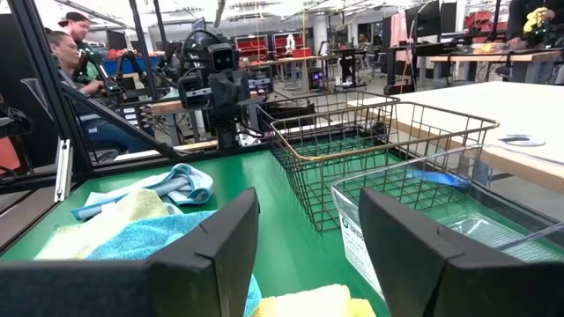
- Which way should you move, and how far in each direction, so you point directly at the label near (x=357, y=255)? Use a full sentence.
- Before approaching the label near (x=357, y=255), the arm must first move 71 millimetres right and 149 millimetres down.
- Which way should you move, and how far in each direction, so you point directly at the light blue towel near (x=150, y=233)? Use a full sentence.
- Before approaching the light blue towel near (x=150, y=233), the arm must first move 173 millimetres left and 154 millimetres down.
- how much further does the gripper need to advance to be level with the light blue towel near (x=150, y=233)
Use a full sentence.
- The axial distance from the jaws to the light blue towel near (x=150, y=233) is 199 millimetres.
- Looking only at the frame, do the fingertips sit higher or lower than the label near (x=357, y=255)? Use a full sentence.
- In the frame, the fingertips appear higher than the label near (x=357, y=255).
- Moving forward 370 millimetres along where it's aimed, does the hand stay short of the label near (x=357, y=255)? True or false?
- false
